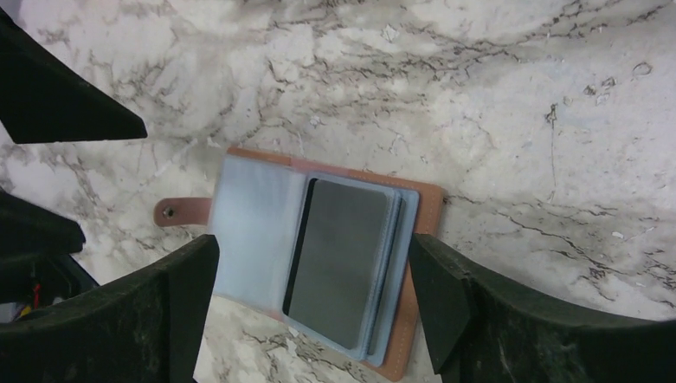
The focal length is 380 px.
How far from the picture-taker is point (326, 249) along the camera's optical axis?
21.5cm

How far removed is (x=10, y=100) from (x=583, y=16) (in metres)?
0.289

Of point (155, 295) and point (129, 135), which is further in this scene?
point (129, 135)

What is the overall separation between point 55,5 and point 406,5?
492mm

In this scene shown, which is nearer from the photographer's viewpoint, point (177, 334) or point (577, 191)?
point (177, 334)

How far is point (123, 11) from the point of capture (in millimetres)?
378

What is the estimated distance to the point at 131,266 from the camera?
340mm

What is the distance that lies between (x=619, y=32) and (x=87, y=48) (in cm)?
48.4

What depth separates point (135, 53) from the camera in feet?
1.184

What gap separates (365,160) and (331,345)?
0.106 m

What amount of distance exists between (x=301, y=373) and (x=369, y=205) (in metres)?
0.117

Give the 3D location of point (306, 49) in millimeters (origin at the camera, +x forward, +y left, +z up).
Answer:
(249, 21, 94)

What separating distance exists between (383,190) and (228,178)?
4.17 inches

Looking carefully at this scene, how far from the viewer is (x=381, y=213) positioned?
0.199 m

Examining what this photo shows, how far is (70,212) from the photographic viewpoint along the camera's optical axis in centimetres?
41.0

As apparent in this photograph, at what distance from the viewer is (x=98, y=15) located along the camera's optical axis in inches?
16.05

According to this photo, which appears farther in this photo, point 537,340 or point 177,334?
point 177,334

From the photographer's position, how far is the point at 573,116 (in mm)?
167

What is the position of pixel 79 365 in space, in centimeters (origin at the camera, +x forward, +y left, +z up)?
(6.5, 4.6, -3.1)

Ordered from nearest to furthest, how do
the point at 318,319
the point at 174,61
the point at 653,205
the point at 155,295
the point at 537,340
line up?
the point at 537,340, the point at 155,295, the point at 653,205, the point at 318,319, the point at 174,61

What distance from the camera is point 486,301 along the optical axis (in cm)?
8.3

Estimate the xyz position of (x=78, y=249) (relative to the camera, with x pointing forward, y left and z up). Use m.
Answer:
(0.147, 0.104, -0.023)

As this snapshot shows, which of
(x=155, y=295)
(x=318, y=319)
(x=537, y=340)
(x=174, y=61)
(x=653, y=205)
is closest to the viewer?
(x=537, y=340)
